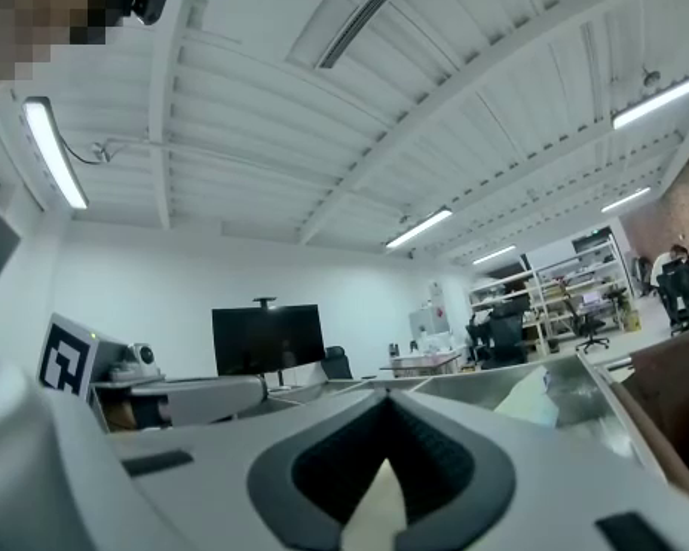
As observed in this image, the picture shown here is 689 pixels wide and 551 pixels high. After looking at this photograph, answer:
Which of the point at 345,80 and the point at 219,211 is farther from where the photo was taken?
the point at 219,211

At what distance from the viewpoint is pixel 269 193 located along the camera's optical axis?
99.44 inches

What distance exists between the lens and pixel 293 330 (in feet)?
9.034

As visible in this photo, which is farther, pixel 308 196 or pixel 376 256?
pixel 376 256

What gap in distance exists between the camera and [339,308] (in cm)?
333.3

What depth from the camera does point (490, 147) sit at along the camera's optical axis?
75.41 inches

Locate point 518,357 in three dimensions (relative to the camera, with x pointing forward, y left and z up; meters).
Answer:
(2.011, -1.974, -0.979)

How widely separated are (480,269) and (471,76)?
4170mm

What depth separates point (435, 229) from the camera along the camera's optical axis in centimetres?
359.1

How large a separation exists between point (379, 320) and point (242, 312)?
2.039 m

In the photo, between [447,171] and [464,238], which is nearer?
[447,171]

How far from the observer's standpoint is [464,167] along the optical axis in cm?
222.1

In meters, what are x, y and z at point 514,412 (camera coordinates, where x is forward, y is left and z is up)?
(0.217, -0.218, -0.188)

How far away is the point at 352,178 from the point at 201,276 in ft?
6.951

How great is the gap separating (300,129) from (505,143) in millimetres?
2142

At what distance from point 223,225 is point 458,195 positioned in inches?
127.57

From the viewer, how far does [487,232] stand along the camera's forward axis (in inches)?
137.57

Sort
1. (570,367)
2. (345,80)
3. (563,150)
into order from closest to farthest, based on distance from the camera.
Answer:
(570,367), (345,80), (563,150)

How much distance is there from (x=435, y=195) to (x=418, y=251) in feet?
6.050

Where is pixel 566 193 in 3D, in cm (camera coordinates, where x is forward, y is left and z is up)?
(234.3, -343.6, 133.2)

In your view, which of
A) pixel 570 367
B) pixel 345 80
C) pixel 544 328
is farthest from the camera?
pixel 544 328

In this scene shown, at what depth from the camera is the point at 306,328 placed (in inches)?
112.27

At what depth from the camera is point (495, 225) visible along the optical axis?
11.081 ft
